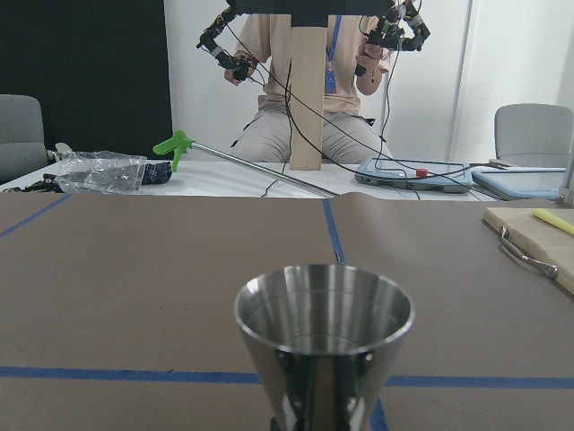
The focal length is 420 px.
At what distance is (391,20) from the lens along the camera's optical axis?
3.815 feet

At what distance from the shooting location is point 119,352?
306 mm

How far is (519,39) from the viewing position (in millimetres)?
2386

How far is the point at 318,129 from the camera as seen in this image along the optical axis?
1.214 m

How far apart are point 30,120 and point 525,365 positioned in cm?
246.8

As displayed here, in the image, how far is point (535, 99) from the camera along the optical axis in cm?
251.0

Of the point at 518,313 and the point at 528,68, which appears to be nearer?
the point at 518,313

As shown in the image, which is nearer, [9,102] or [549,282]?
[549,282]

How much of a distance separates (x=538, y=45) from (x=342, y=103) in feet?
5.090

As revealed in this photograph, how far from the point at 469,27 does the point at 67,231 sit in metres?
2.496

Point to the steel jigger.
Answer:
(322, 346)

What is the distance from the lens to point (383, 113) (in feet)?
8.240

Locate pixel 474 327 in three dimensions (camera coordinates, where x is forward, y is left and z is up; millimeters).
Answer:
(340, -153, -89)

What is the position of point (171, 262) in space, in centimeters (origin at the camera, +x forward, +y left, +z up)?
(44.2, 12.2, -4.7)

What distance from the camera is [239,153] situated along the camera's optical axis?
141.7 centimetres

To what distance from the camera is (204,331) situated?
1.083 ft

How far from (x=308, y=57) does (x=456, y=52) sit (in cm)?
163.1

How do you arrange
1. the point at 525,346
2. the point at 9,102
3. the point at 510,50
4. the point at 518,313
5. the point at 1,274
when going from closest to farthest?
1. the point at 525,346
2. the point at 518,313
3. the point at 1,274
4. the point at 9,102
5. the point at 510,50
